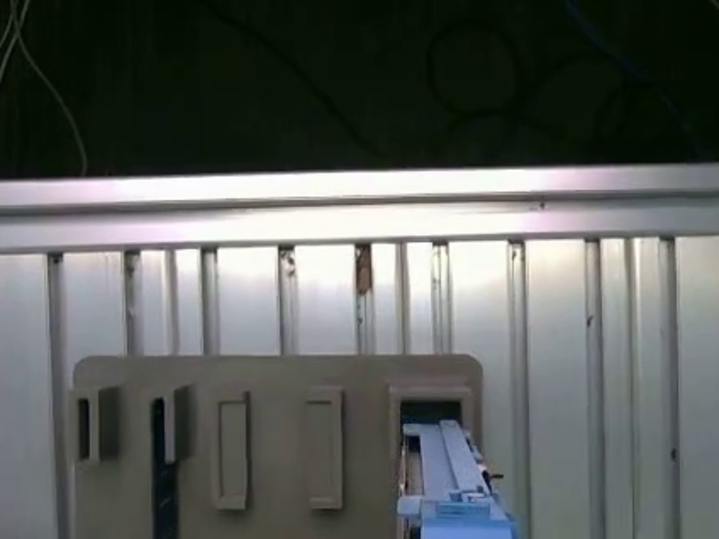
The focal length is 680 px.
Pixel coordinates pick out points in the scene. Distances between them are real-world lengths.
The distance of the spot at (384, 358) from the spot at (14, 156) is about 1.13 meters.
The camera sees the spot at (312, 258) at a depth of 0.35 meters.
Comparing the spot at (14, 156) with the spot at (89, 275), the nearer to the camera is the spot at (89, 275).
The picture puts the spot at (384, 358) at a depth of 0.34 meters.
The estimated depth of the spot at (390, 331) from the camera is 0.35 meters.
The direct distance between the spot at (390, 331) and the spot at (312, 258) works out to 0.06 meters.
